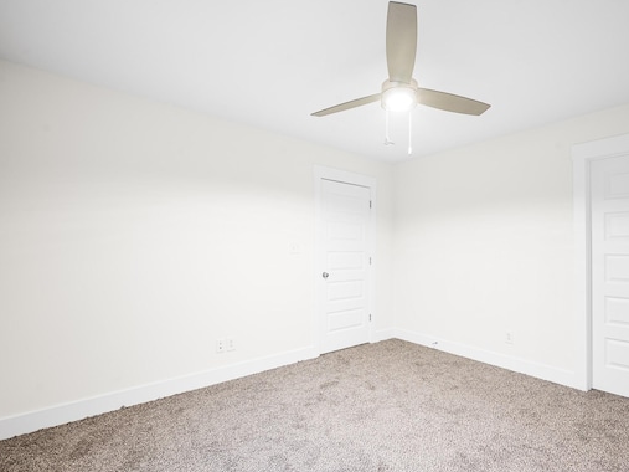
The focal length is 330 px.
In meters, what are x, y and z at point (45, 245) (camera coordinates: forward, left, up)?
(2.48, 1.82, -0.07)

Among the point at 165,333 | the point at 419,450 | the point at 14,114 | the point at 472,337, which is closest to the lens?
the point at 419,450

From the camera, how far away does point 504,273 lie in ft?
10.9

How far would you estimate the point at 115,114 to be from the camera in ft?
9.05

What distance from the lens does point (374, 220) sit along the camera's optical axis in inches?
173

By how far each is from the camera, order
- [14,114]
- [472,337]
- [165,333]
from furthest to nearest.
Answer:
1. [472,337]
2. [165,333]
3. [14,114]

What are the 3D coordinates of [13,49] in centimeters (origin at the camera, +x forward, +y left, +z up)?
(228, 182, 113)

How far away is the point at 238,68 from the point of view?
2.36m

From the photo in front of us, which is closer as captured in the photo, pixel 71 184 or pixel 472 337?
pixel 71 184

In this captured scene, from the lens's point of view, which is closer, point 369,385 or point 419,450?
point 419,450

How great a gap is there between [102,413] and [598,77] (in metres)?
4.28

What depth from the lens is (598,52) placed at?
1.90 metres

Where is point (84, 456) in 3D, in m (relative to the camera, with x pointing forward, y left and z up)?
(2.07, 1.34, -1.30)

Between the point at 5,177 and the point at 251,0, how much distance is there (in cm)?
197

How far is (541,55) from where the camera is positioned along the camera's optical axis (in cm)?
197

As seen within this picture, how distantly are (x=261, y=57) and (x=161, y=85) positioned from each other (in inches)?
35.8

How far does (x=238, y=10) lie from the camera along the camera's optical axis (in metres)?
1.79

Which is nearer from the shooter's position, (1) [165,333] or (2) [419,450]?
(2) [419,450]

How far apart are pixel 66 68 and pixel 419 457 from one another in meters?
3.39

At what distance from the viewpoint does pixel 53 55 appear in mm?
2316

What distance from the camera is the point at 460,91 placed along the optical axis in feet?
8.01

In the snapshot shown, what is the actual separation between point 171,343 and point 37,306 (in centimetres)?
93

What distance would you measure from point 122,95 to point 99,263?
4.31 feet
